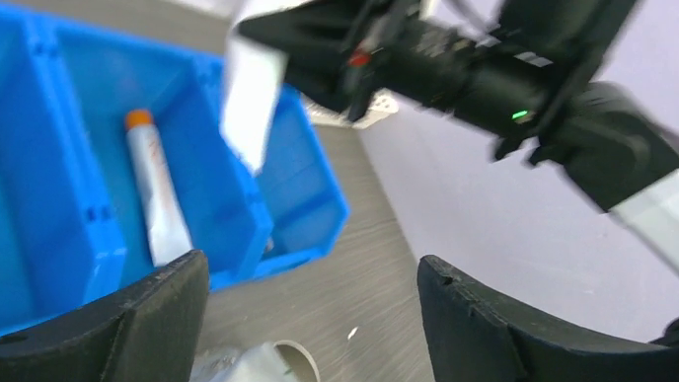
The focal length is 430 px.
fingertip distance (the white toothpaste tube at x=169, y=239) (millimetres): 319
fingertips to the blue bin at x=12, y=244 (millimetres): 316
